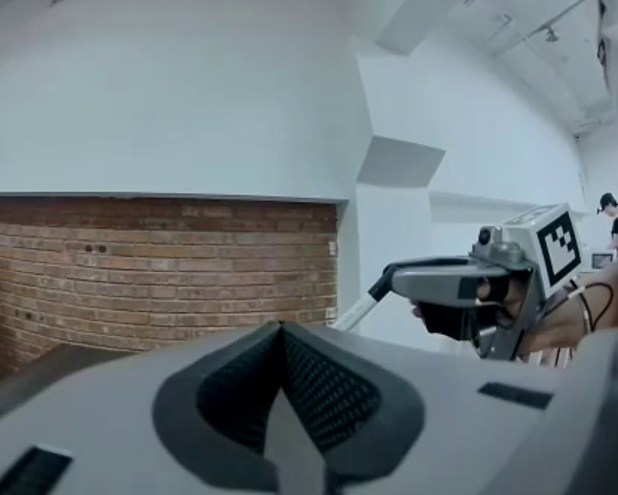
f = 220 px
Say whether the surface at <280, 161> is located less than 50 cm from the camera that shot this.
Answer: No
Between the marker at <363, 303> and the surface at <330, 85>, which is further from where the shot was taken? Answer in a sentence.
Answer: Between the marker at <363, 303> and the surface at <330, 85>, the one that lies farther from the camera is the surface at <330, 85>.
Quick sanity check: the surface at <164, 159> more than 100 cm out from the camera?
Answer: No
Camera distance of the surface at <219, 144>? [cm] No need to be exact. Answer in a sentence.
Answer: Seen from the camera, the surface at <219, 144> lies at a depth of 76 cm.
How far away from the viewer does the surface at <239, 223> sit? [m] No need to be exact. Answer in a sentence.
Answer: The range from the camera to the surface at <239, 223> is 0.92 m.
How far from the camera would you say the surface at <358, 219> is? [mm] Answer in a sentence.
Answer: From the viewpoint of this photo, the surface at <358, 219> is 885 mm away.
